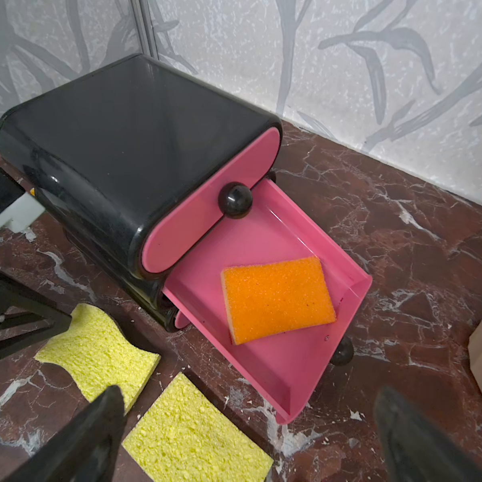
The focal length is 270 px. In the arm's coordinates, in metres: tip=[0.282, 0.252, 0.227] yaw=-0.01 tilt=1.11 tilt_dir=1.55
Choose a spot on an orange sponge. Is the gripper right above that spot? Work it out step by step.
Orange sponge: pixel (277, 298)
Going straight down, the gripper lands at: (245, 440)
Error right in the image ≈ 0.032 m
Error up in the image ≈ 0.112 m
Image right, in the arm's axes = (cos(yaw), sin(yaw)) = (cos(-0.01), sin(-0.01)) = (1.000, -0.010)
Image up, in the arm's axes = (-sin(yaw), cos(yaw)) = (0.010, 1.000)
Move = error right × image right + error up × image up = 0.032 × (1.000, -0.010) + 0.112 × (0.010, 1.000) = (0.033, 0.112) m
Goal = tip + move = (0.282, 0.252) + (0.033, 0.112) = (0.315, 0.364) m
Distance to move = √(0.033² + 0.112²) = 0.117 m
Lined up (within 0.02 m)? 0.117 ≥ 0.02, so no
